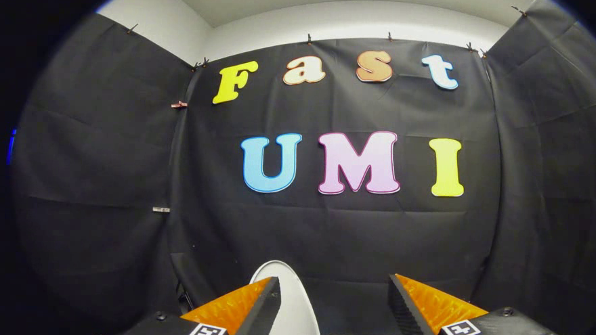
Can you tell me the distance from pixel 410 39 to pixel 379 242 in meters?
1.50

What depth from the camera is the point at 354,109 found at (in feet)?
3.41

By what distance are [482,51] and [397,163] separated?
1.25 meters

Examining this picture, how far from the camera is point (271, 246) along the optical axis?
0.97 metres

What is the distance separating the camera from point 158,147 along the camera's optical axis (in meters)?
1.11

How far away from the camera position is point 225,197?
3.505 ft

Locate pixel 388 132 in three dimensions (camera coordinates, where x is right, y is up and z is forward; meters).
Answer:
(0.411, 0.193, 0.961)

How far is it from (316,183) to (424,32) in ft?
4.93

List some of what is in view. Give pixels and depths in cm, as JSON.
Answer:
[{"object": "booth wall", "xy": [343, 235], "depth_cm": 88.9}]

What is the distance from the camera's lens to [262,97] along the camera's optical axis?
1.19 m

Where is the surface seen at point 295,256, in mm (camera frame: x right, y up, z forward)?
(-22, -458, 928)

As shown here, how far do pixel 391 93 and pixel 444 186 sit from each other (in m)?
0.61

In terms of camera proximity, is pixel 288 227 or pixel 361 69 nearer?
pixel 288 227

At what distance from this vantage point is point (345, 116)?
40.84 inches

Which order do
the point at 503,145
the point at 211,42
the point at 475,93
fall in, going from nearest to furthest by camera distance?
1. the point at 503,145
2. the point at 475,93
3. the point at 211,42

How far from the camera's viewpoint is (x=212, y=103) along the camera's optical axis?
1.28m

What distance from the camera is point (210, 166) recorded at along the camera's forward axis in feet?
3.72

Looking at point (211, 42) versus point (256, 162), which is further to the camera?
point (211, 42)
